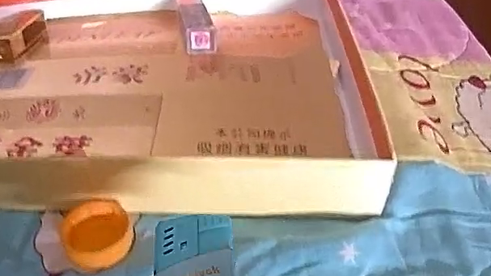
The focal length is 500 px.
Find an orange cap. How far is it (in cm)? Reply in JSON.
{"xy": [97, 235], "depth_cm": 20.9}
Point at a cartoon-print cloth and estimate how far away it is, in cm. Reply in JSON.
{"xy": [450, 241], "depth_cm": 20.6}
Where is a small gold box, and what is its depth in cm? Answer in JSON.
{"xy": [16, 36], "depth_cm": 33.5}
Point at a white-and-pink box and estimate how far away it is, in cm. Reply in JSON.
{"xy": [196, 24], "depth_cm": 31.2}
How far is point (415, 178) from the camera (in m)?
0.234
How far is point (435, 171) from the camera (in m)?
0.238
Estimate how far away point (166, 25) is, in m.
0.364
